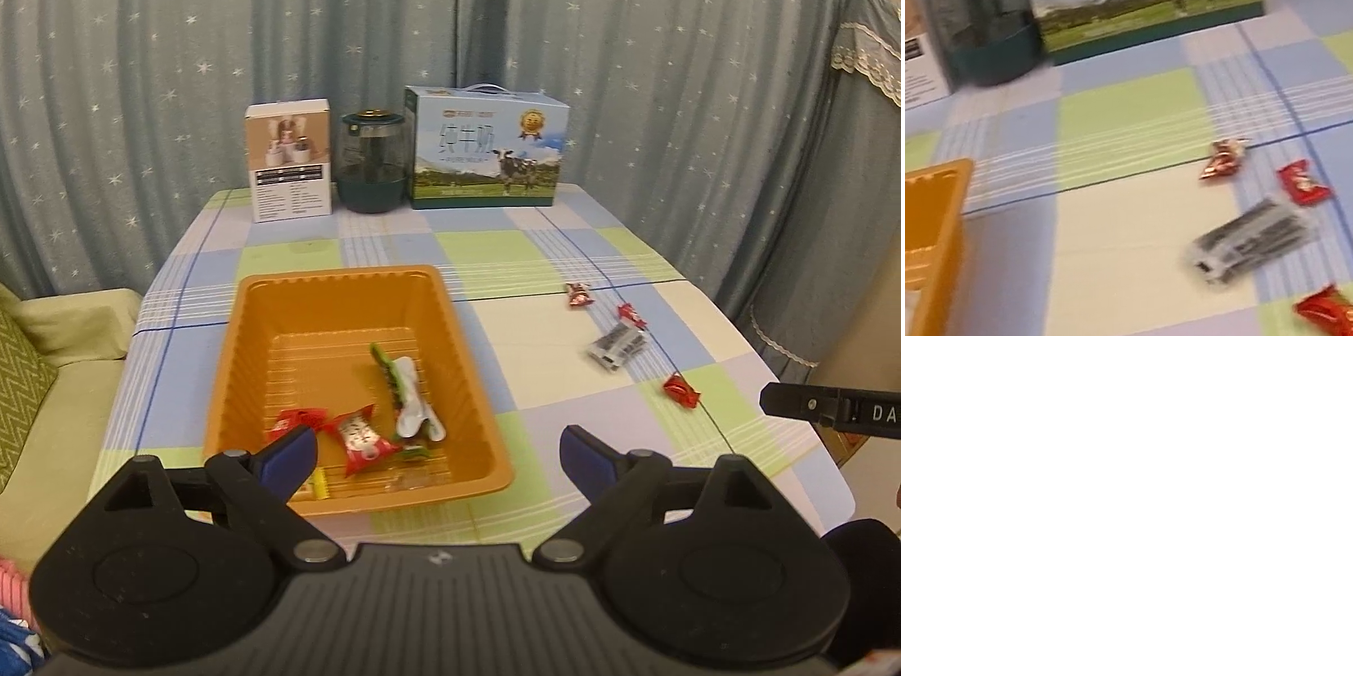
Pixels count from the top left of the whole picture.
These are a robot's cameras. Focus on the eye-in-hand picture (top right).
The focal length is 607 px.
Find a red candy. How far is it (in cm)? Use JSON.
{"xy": [1337, 316], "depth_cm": 34.1}
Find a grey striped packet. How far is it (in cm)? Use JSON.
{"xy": [1250, 242], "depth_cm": 39.8}
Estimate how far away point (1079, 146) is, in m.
0.58
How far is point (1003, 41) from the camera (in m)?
0.70
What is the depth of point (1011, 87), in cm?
71.9
